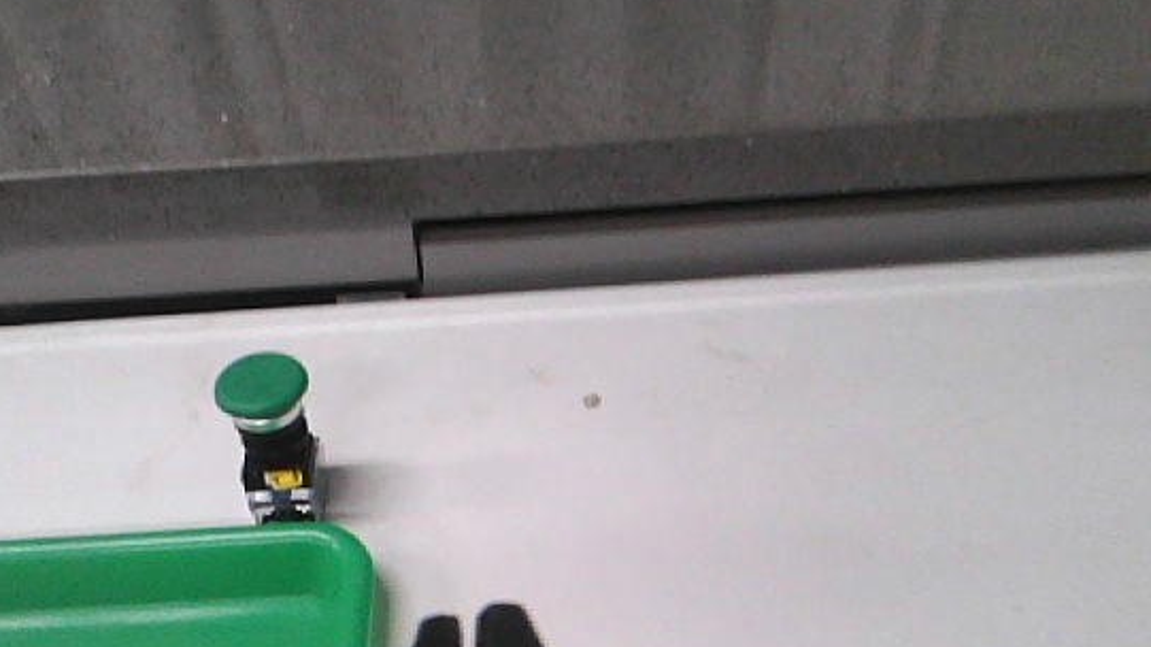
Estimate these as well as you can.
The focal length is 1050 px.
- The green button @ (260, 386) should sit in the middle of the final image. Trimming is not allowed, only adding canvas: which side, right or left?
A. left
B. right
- A.
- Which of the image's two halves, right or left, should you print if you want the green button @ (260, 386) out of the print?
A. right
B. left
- A.
